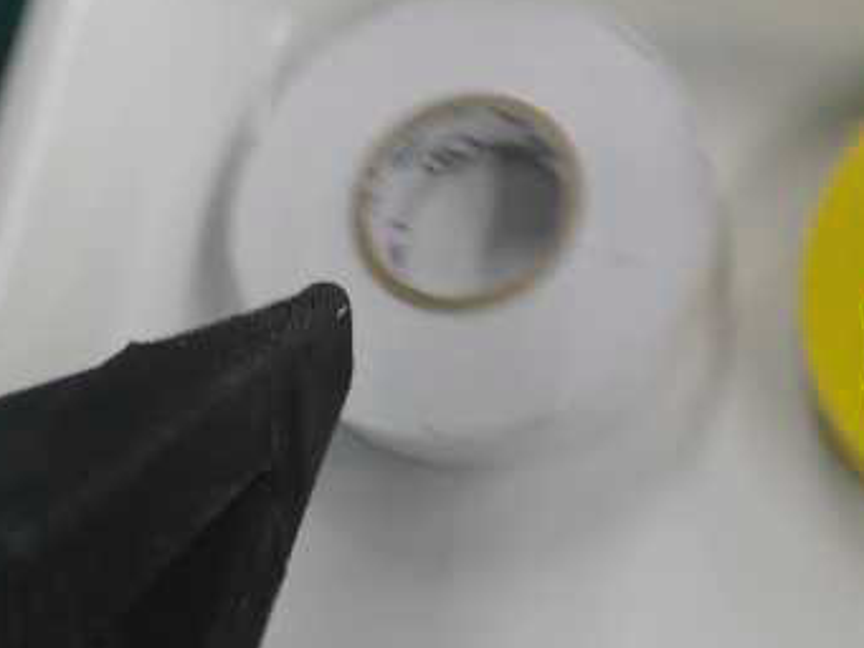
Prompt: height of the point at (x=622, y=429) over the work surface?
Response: 0.0 centimetres

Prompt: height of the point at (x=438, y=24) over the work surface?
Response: 2.1 centimetres

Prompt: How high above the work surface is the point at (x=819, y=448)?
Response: 0.0 centimetres

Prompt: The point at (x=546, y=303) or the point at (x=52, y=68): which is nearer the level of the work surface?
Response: the point at (x=546, y=303)

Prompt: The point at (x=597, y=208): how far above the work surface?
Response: 2.0 centimetres

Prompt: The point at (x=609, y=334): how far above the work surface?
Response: 1.9 centimetres

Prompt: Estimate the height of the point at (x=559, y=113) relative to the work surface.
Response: 2.0 centimetres

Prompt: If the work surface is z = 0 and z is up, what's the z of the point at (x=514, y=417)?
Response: 1.9 centimetres

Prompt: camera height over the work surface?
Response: 24.3 centimetres

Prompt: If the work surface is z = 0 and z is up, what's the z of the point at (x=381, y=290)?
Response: 2.0 centimetres

